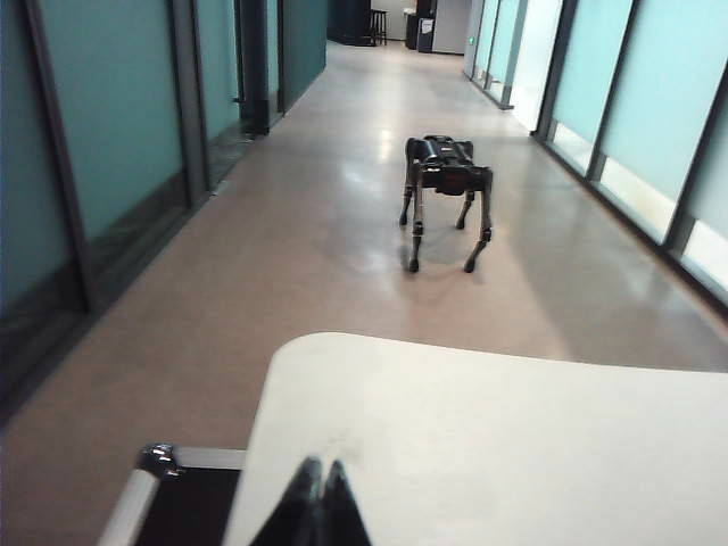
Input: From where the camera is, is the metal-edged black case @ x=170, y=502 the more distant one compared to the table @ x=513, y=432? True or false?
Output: True
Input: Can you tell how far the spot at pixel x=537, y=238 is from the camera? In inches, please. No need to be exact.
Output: 100 inches
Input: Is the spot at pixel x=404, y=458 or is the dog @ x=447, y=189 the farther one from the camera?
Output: The dog @ x=447, y=189
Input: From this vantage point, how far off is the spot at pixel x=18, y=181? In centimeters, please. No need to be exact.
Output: 124 centimeters
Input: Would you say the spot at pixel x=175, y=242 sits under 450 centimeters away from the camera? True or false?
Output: True
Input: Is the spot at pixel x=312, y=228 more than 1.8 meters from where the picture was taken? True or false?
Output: True
